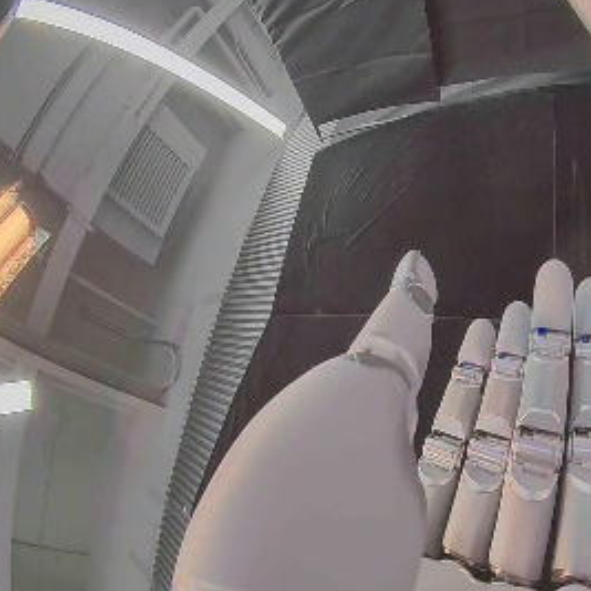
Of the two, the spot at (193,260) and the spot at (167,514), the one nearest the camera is the spot at (167,514).
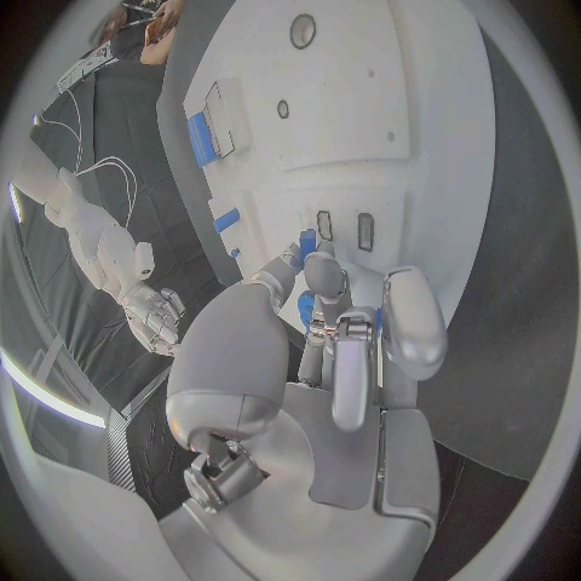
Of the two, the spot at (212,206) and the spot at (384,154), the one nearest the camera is the spot at (384,154).
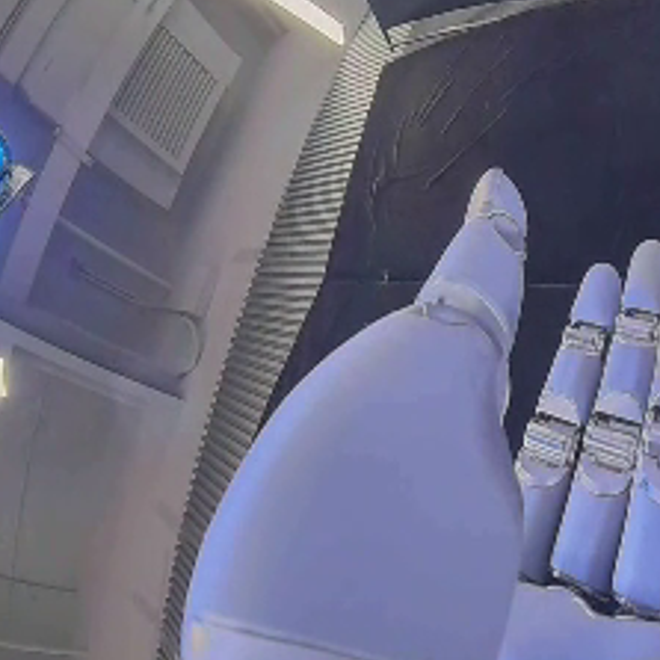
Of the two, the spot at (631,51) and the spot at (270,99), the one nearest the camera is the spot at (631,51).
